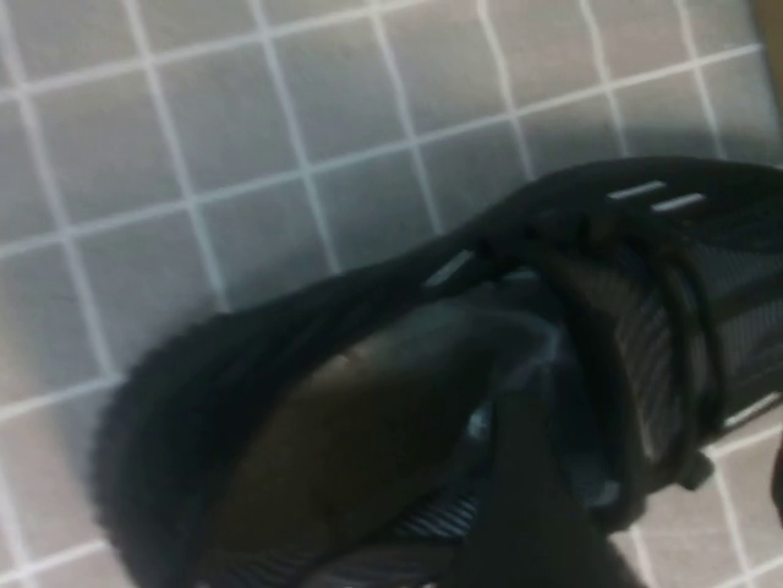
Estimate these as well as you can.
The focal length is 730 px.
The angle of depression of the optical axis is 76 deg.
